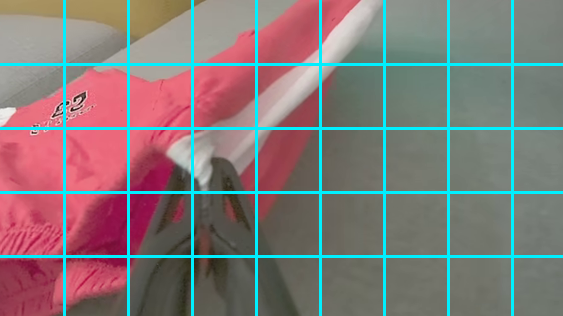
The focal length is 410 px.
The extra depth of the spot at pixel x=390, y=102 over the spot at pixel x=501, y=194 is 2 in.
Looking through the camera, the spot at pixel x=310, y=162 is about 10 in away.
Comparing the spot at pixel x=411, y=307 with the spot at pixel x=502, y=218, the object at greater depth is the spot at pixel x=502, y=218.
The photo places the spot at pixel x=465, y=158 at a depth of 11 in.
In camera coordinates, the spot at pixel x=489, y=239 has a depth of 9 in.
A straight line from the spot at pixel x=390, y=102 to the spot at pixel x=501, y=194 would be 4 in long.
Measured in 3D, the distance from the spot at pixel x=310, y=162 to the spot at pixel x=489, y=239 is 4 in.
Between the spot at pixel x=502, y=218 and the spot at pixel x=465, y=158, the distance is 2 in.
